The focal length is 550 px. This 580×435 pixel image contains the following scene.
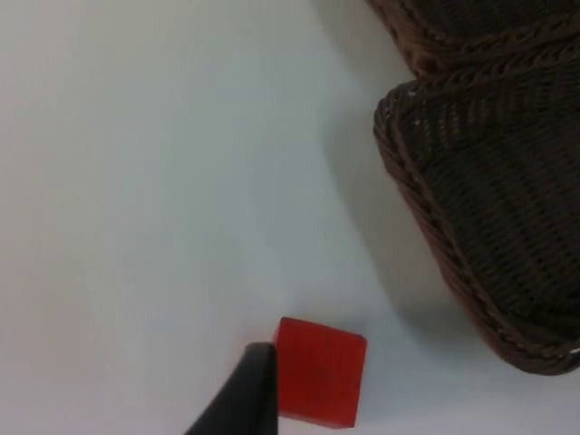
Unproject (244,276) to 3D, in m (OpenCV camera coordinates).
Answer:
(-0.032, 0.032, 0.363)

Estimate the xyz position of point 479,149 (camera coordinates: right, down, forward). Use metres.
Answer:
(0.135, -0.057, 0.405)

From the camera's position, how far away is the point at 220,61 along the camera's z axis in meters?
0.428

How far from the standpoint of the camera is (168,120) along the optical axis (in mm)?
402

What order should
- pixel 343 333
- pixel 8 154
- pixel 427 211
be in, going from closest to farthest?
1. pixel 343 333
2. pixel 427 211
3. pixel 8 154

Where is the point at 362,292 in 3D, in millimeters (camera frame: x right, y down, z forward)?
(46, 43, 368)

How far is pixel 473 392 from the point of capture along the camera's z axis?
350mm

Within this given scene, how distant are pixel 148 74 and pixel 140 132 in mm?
50

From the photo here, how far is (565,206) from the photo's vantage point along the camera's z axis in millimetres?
395

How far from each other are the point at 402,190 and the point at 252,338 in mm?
130

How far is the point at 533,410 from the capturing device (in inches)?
13.80

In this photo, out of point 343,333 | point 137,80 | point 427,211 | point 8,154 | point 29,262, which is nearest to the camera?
point 343,333

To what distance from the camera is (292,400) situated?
289 mm

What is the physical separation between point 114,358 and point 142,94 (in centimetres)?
19.0

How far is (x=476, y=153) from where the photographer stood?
403mm

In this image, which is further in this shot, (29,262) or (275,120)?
(275,120)

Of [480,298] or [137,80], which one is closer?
[480,298]

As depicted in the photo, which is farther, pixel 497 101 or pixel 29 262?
pixel 497 101

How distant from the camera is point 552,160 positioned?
0.409 metres

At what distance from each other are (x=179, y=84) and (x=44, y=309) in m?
0.185

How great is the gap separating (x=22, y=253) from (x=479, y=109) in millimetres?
318

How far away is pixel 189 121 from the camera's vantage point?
40.4 centimetres

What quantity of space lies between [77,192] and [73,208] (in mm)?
12
